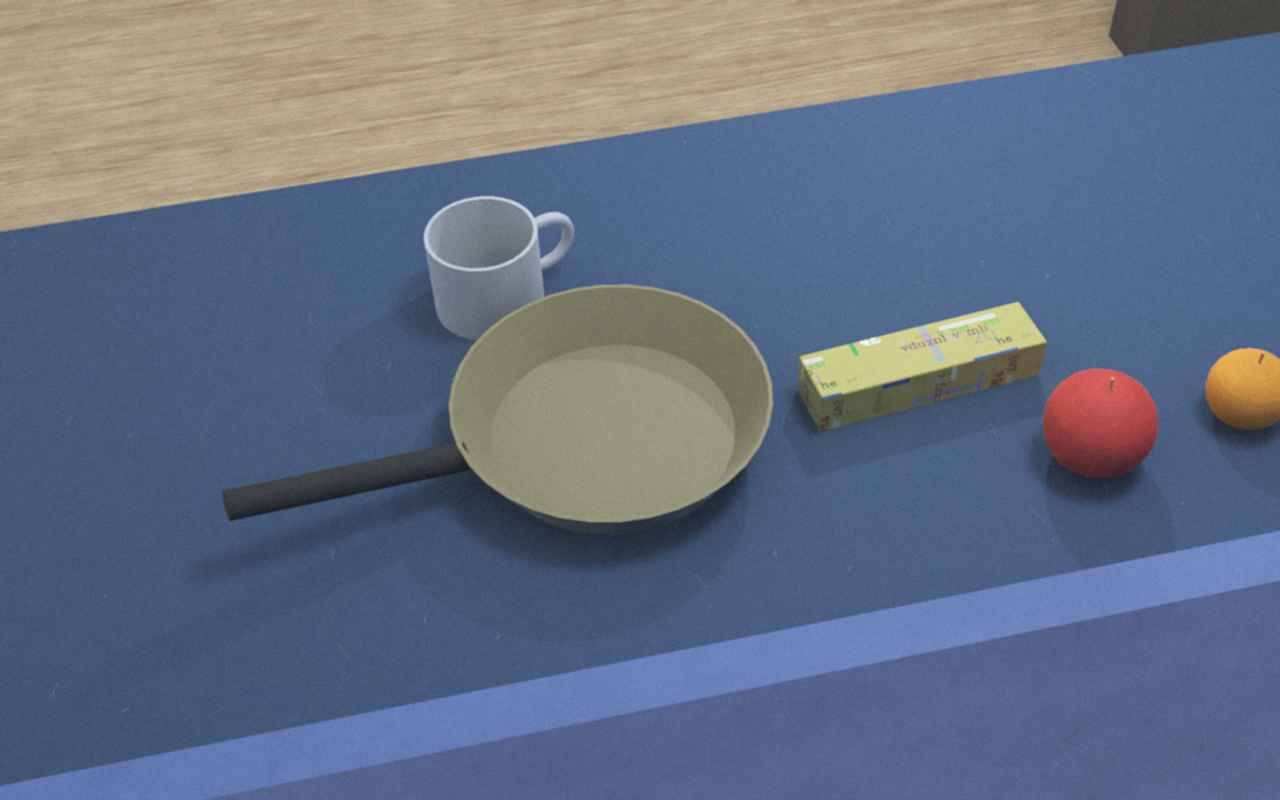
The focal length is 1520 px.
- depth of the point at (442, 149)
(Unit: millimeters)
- 2510 mm
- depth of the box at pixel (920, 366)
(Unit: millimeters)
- 1148 mm
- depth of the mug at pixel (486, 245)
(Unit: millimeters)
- 1274 mm
